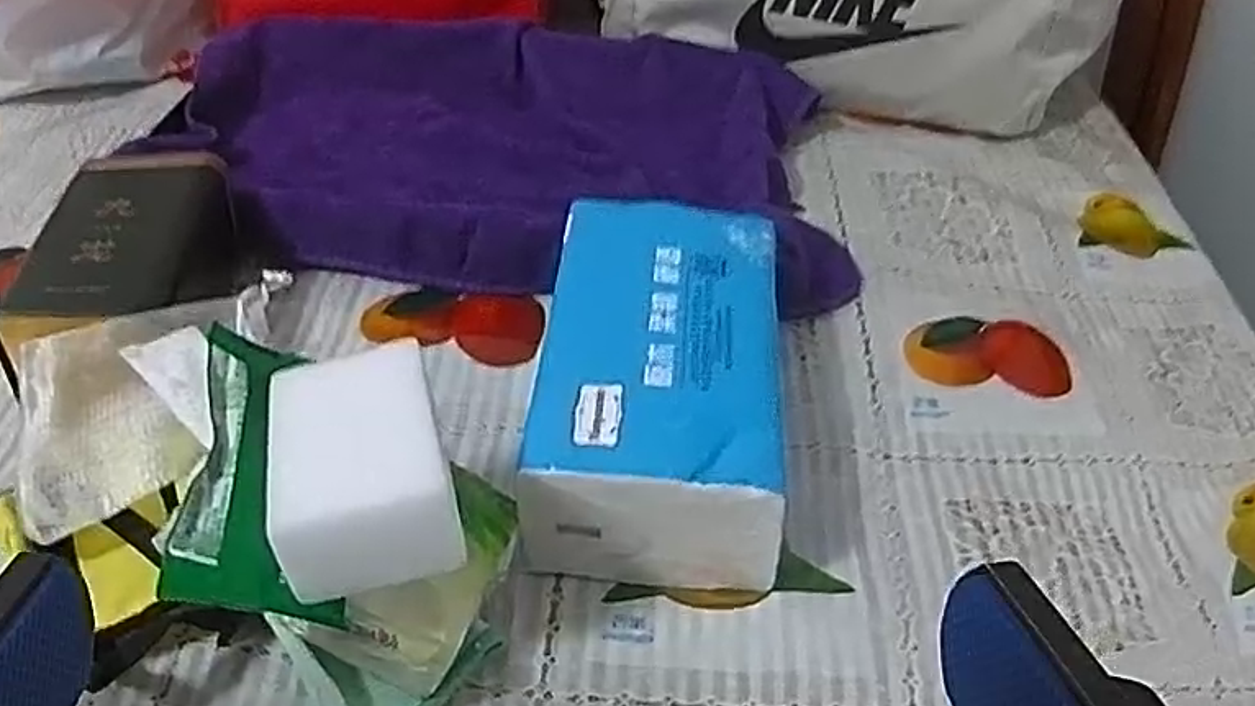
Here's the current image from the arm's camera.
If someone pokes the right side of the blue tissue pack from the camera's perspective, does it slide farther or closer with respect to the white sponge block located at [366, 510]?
Closer.

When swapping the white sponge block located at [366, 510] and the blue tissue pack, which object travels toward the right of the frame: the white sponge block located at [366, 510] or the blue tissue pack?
The white sponge block.

